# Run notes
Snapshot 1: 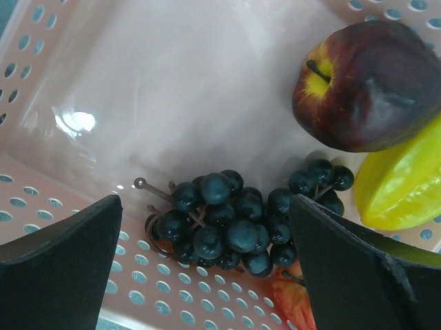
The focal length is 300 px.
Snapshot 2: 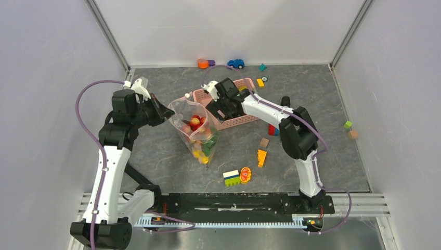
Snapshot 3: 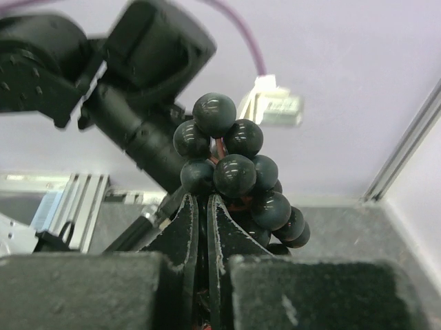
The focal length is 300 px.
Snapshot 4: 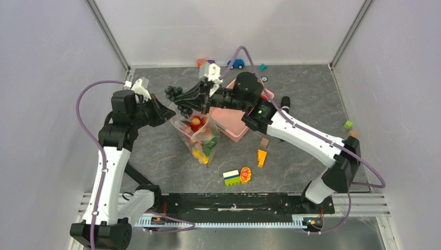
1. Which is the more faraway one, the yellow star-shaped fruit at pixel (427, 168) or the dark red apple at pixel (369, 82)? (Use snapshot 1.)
The yellow star-shaped fruit
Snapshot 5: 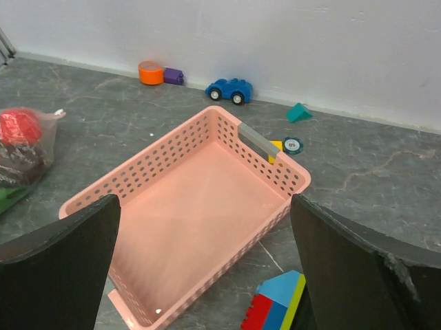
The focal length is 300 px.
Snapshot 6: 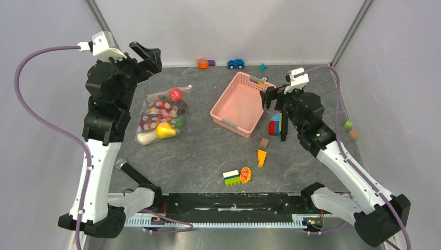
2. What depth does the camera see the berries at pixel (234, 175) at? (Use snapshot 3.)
12 centimetres
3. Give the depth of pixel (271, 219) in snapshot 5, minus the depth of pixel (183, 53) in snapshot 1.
20 centimetres
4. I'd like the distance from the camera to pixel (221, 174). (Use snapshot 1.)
18 centimetres
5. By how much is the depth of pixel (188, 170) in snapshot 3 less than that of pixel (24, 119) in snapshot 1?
3 centimetres
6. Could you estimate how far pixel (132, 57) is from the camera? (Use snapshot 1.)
18 centimetres
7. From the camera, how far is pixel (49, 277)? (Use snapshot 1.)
8 centimetres
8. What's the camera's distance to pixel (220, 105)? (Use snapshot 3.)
13 centimetres
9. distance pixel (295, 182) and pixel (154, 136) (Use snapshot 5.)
29 centimetres
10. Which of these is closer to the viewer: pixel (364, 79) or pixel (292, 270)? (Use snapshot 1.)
Pixel (364, 79)
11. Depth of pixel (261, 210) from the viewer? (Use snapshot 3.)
14 centimetres
